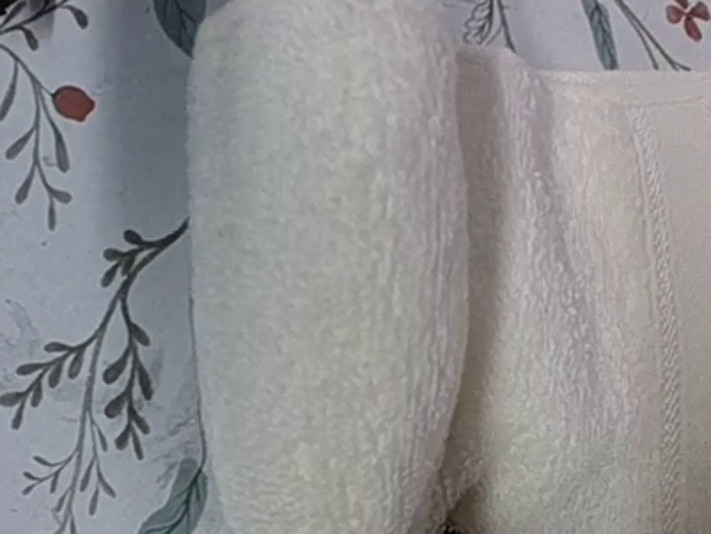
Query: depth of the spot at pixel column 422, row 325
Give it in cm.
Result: 7.1 centimeters.
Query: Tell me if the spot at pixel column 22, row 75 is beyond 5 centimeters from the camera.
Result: Yes.
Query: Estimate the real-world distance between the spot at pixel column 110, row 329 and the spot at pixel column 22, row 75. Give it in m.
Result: 0.064 meters.
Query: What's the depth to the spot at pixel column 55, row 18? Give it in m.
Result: 0.124 meters.
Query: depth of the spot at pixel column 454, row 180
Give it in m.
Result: 0.074 meters.
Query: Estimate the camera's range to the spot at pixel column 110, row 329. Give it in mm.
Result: 118 millimeters.
